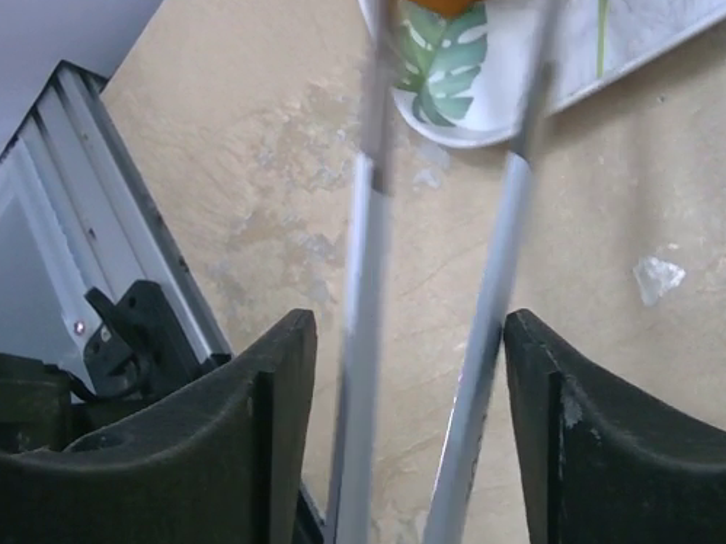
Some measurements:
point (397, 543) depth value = 26.6 cm
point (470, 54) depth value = 26.5 cm
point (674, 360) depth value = 20.9 cm
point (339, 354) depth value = 29.4 cm
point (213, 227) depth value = 35.5 cm
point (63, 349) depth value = 41.5 cm
